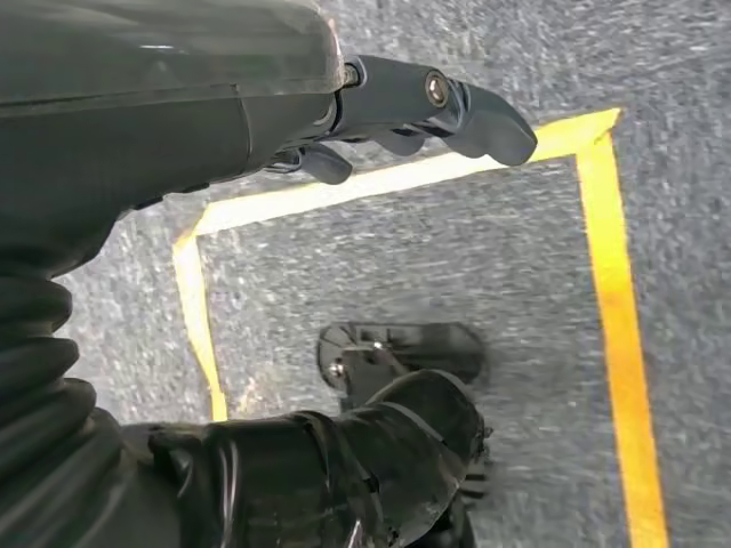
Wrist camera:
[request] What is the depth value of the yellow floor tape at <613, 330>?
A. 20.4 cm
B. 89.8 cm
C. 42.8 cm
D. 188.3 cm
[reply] A
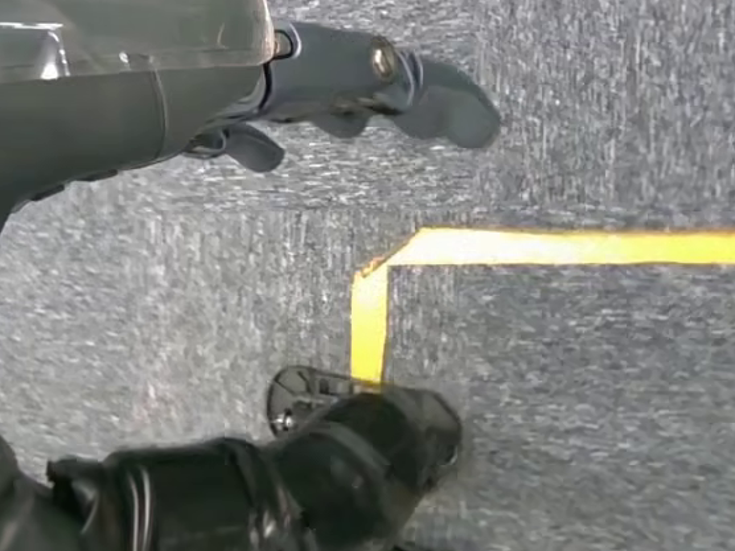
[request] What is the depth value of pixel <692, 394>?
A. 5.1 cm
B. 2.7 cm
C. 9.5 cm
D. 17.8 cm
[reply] D
